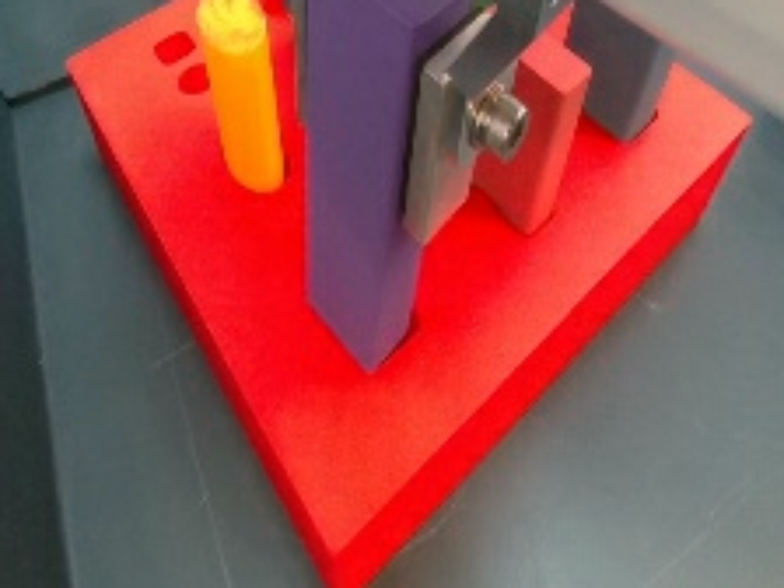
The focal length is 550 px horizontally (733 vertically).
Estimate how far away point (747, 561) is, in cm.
19.9
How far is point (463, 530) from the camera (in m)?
0.208
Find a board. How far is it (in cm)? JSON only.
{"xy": [502, 390], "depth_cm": 18.7}
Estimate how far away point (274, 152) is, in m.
0.219
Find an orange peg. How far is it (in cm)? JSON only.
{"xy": [239, 92], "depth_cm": 19.7}
